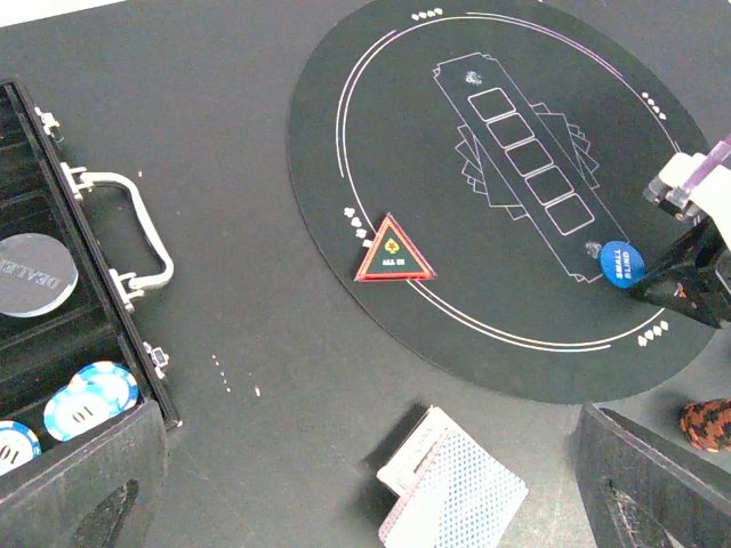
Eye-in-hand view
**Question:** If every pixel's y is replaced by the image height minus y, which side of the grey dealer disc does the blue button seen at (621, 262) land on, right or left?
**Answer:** Right

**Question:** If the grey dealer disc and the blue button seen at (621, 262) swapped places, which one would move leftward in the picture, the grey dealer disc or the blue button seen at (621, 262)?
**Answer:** The blue button

